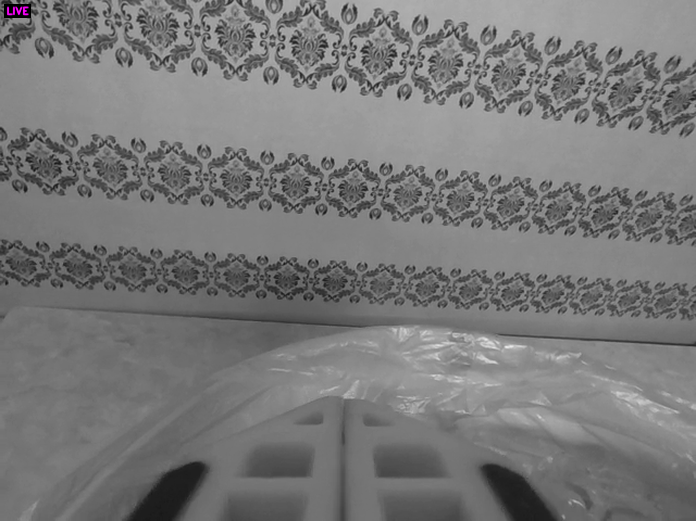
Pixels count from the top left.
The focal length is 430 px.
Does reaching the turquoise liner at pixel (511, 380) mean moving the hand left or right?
right
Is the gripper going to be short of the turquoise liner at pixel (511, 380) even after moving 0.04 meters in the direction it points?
Yes
